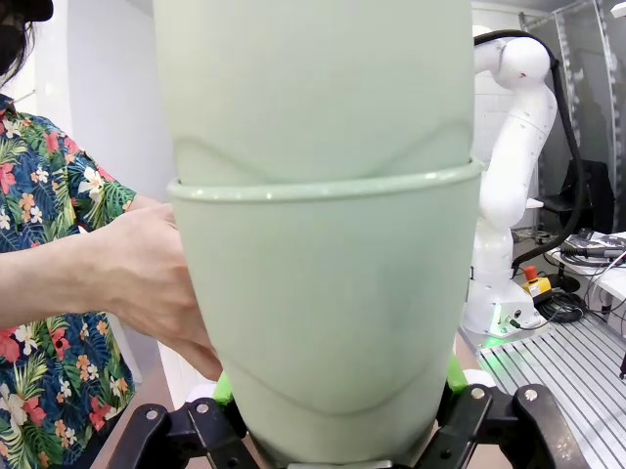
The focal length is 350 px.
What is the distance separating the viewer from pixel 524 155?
67.1 centimetres

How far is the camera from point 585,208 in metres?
2.121

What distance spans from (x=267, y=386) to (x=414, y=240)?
1.94 inches

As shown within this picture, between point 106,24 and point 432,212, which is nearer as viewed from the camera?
point 432,212

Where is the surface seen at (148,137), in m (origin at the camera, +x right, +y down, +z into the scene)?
(-1.282, -0.806, 2.453)

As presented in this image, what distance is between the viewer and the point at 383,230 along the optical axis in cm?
6.2

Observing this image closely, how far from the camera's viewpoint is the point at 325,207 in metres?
0.060

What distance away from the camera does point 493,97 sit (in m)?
3.182

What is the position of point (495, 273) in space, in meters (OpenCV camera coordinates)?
(0.436, 0.076, 0.775)

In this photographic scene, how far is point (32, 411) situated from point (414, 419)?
58.0cm

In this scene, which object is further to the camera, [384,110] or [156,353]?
[156,353]

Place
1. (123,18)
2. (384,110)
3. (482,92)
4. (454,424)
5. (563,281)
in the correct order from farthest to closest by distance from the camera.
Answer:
(482,92) > (123,18) > (563,281) > (454,424) > (384,110)

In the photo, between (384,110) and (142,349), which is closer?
(384,110)

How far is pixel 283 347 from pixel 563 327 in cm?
98.1

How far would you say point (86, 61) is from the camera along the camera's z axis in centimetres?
161.6

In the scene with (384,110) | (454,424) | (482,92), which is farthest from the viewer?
(482,92)

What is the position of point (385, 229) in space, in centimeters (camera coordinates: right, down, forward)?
(1.3, -0.2, 6.2)

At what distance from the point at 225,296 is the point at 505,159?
2.564 ft

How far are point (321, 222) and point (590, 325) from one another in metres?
1.028

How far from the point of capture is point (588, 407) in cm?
48.7

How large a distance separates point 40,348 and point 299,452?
551 millimetres

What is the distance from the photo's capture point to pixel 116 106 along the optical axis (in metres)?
1.996

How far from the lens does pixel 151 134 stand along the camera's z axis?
2498 millimetres
